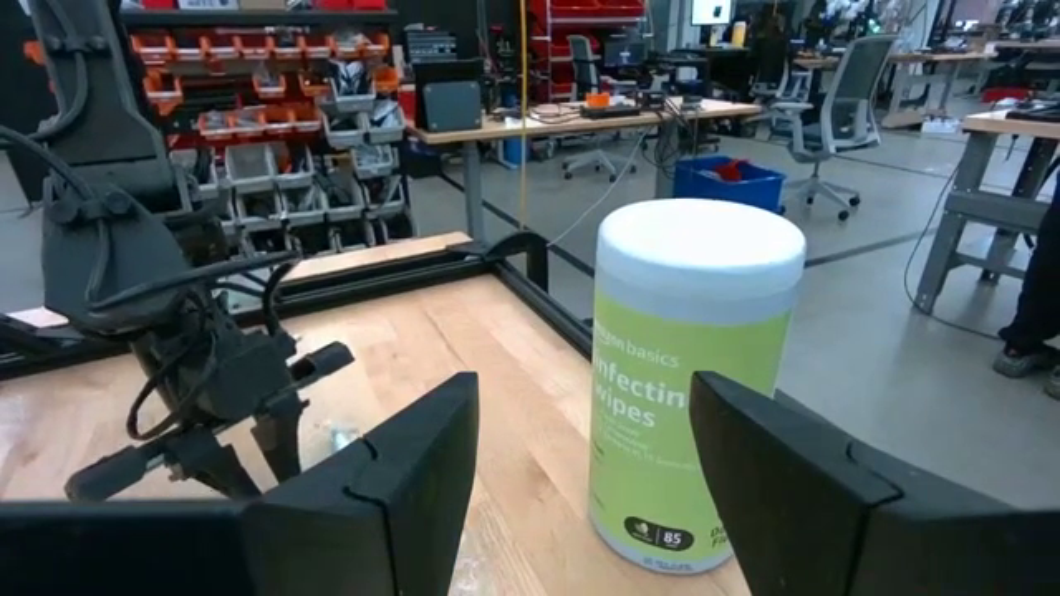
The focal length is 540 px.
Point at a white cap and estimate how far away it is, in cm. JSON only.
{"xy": [689, 247], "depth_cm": 25.6}
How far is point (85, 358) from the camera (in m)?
0.56
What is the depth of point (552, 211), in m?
3.54
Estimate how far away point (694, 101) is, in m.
2.90
